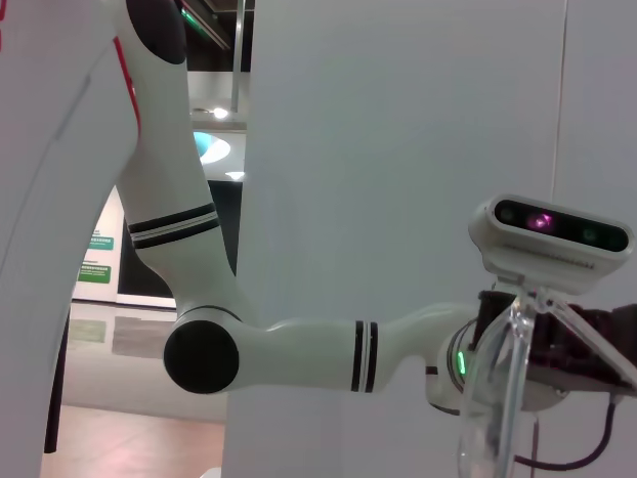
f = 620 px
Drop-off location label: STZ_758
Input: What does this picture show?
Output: It shows a white robot arm with black bands and a camera-like device near its end, in front of a plain grey-white wall.
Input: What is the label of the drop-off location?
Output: The drop-off location label is STZ_758.
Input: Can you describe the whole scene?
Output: A white jointed robot arm with black stripes reaches across the view in front of a plain pale wall. On the right is a white camera-like device with a dark front and a glowing pinkish light, next to a clear plastic-looking part. Through a gap on the left, there is an indoor space with ceiling lights and a panel with green labels.
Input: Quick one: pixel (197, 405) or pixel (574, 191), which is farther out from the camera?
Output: pixel (197, 405)
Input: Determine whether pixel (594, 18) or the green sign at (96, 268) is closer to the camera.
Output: pixel (594, 18)
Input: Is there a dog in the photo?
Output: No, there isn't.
